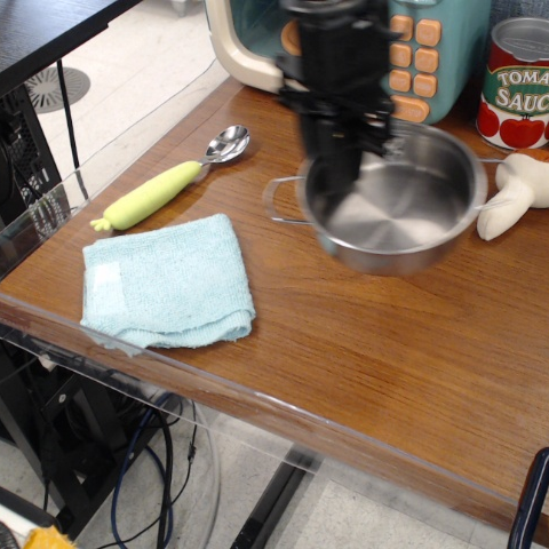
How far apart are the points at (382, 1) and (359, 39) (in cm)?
2.3
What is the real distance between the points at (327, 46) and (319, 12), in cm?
1.9
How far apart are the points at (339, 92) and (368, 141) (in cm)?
3.1
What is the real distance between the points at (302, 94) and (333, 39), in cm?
6.5
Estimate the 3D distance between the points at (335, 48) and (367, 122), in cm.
4.3
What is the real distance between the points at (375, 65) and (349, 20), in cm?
3.3
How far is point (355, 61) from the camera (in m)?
0.37
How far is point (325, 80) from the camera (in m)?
0.37
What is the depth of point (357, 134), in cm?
38.2
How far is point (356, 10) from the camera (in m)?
0.36
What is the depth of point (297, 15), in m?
0.35
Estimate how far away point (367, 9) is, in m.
0.36
